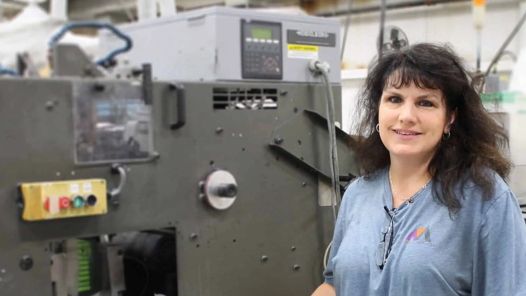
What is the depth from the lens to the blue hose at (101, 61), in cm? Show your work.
Edges: (57, 30), (130, 49)
Actual size across the view ≈ 16.8 cm
Size in the image = sqrt((130 - 57)^2 + (49 - 30)^2) = 75 px
Focal length ≈ 670 px
Distance from the camera = focal length * actual size / size in the image = 670 * 16.8 / 75 = 150.1 cm
